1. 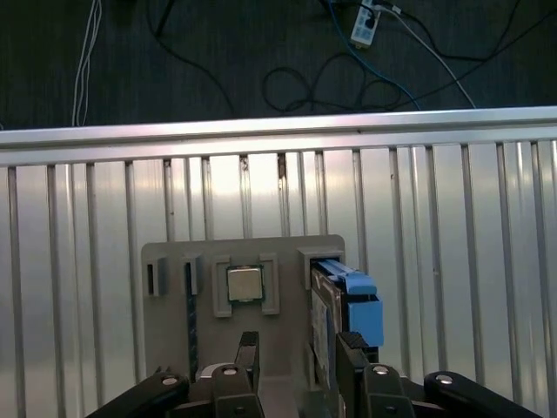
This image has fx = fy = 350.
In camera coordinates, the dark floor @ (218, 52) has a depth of 120.9 centimetres.
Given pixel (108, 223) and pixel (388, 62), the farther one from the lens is pixel (388, 62).
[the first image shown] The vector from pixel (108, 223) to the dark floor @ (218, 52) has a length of 103.0 centimetres.
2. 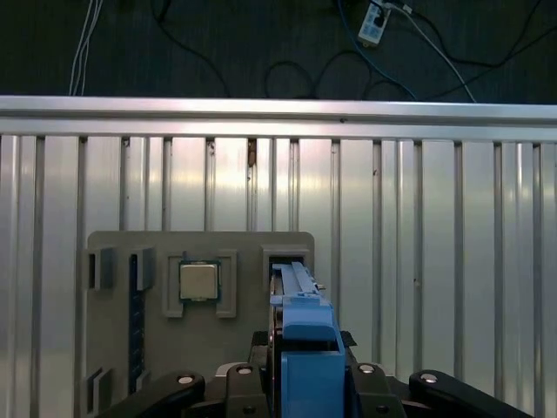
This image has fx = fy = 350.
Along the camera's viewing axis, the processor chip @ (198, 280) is 30.2 centimetres out.
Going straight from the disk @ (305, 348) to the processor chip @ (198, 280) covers 19.7 centimetres.
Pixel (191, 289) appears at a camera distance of 30.2 centimetres.
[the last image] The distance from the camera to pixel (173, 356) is 31.1 centimetres.
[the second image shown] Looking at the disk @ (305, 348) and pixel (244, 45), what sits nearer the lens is the disk @ (305, 348).
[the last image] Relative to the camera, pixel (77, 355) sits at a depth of 31.8 centimetres.
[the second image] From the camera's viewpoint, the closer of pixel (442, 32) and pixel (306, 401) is pixel (306, 401).
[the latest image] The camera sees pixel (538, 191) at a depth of 33.6 centimetres.
